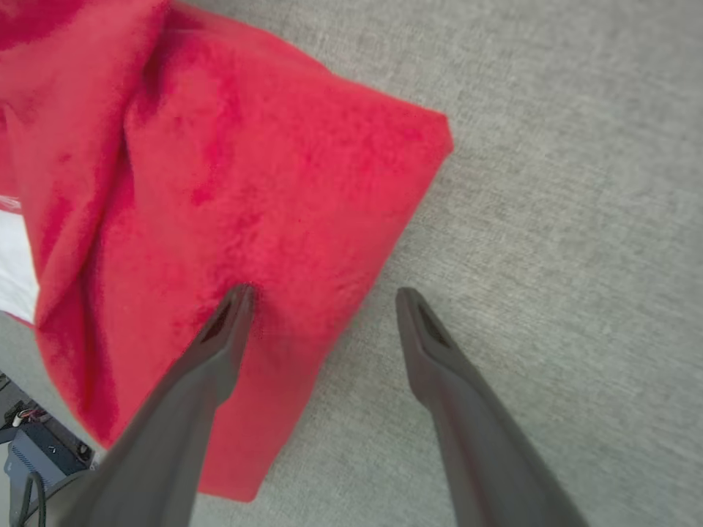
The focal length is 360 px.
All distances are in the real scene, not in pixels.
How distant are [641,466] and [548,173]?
0.091m

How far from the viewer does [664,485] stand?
0.111 metres

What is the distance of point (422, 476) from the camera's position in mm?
127

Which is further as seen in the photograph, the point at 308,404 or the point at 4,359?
the point at 4,359

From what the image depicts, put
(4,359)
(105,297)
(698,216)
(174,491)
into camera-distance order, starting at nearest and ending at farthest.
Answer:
(174,491)
(698,216)
(105,297)
(4,359)

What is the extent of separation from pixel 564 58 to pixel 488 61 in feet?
0.066

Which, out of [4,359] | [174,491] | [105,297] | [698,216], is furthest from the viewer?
[4,359]

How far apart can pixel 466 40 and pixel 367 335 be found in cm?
9.7

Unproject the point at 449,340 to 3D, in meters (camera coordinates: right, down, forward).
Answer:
(0.023, 0.018, 0.088)

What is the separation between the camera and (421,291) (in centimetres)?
11.9

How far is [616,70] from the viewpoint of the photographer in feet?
0.341

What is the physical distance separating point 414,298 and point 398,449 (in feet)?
0.199

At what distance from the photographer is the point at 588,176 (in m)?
0.107

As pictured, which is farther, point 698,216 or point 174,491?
point 698,216

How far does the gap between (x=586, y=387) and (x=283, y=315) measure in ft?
0.308

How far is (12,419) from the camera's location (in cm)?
43.8

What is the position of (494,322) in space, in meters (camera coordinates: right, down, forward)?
(0.043, 0.018, 0.115)

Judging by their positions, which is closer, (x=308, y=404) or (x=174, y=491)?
(x=174, y=491)

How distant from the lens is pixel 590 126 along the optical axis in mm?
106

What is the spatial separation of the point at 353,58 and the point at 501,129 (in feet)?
0.168

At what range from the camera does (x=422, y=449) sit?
12.5 centimetres

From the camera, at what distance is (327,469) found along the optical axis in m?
0.135

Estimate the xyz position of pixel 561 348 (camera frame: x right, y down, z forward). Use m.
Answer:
(0.062, 0.025, 0.113)
